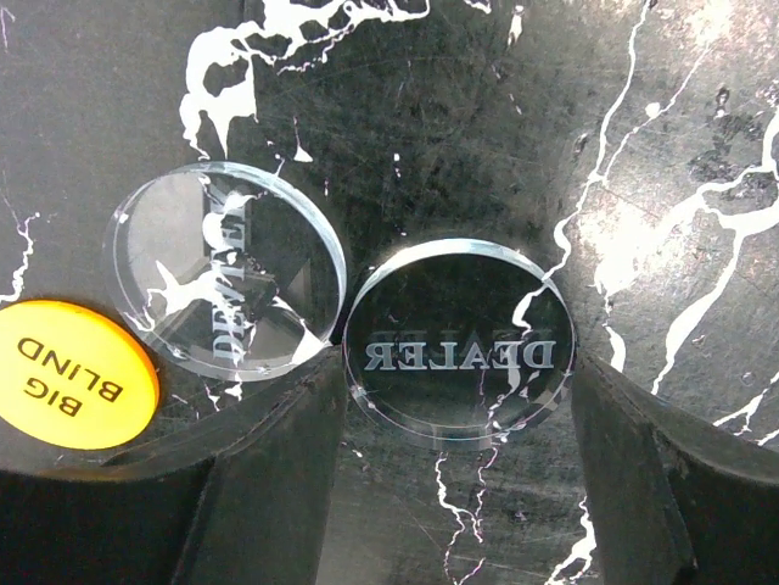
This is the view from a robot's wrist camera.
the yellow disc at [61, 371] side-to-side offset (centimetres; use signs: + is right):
-11.0
